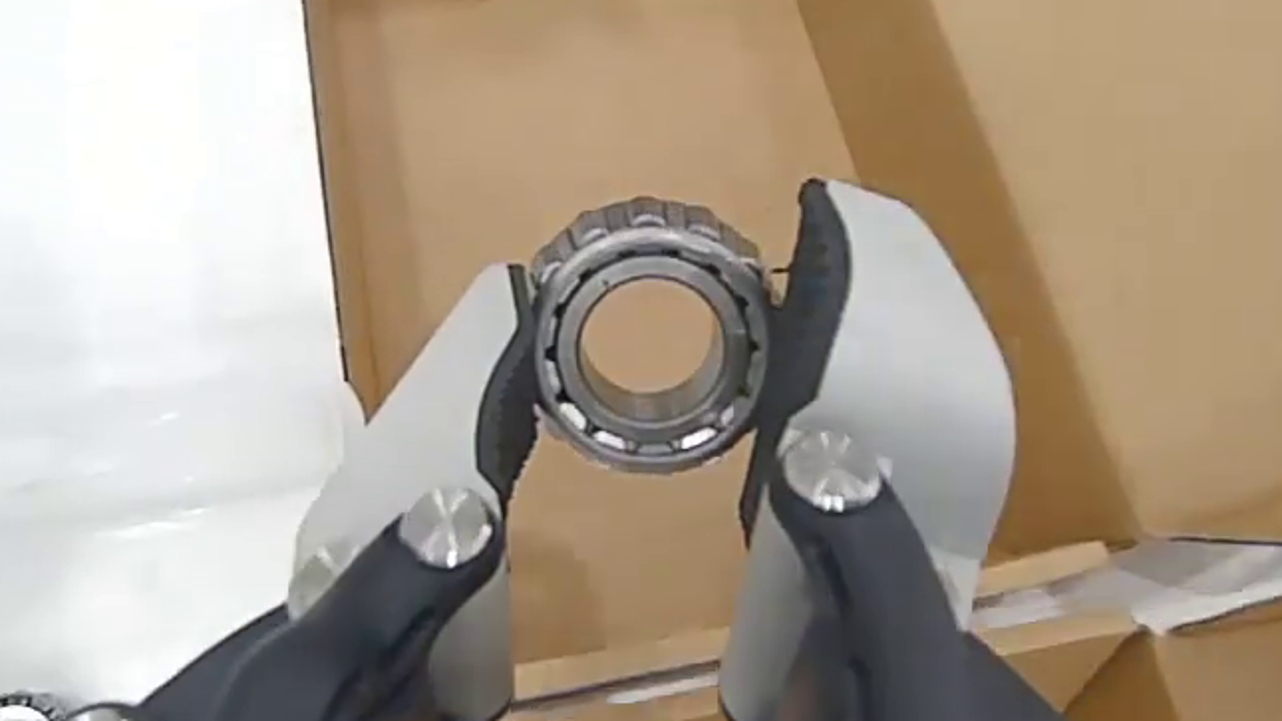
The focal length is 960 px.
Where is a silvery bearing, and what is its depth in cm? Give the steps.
Pixel: (650, 435)
Edges: (648, 199), (648, 473)
Apparent size = 473 − 199 = 274 px
Actual size ≈ 3.6 cm
Distance from the camera = focal length × actual size / apparent size = 960 × 3.6 / 274 = 12.6 cm
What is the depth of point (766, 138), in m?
0.380
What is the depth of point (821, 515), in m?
0.083
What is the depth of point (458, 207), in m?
0.362
